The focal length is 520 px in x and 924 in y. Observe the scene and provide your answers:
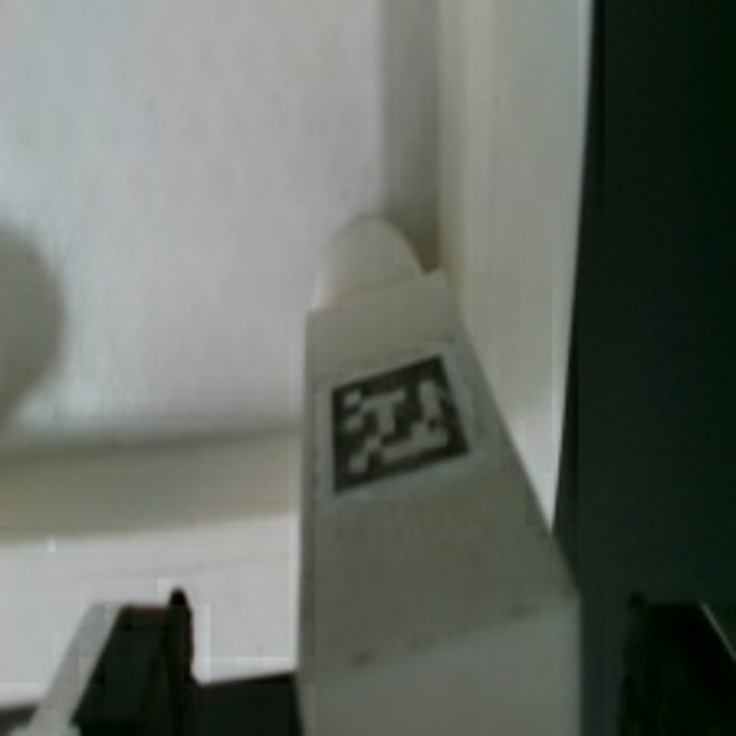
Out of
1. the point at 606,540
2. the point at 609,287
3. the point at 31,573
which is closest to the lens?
the point at 31,573

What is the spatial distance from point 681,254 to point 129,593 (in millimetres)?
161

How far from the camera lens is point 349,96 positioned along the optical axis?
132 mm

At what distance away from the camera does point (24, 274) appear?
131mm

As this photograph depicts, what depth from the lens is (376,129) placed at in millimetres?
134

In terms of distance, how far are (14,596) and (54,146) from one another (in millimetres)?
61

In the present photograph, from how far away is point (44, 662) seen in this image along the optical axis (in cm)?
12.7

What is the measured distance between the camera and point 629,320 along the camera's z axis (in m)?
0.157

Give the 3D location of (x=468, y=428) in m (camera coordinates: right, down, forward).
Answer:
(0.015, 0.006, 0.081)

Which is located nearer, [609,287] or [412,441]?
[412,441]

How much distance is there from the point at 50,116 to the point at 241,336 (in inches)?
2.10

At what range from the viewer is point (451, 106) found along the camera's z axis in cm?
12.1

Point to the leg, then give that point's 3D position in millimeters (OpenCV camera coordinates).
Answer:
[402,445], at (5, 7, 80)

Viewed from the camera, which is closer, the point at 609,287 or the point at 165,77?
the point at 165,77

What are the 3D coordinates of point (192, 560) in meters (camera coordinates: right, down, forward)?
(-0.044, 0.027, 0.126)

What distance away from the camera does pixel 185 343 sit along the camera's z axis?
0.460 ft

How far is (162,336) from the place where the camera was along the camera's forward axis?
139 millimetres
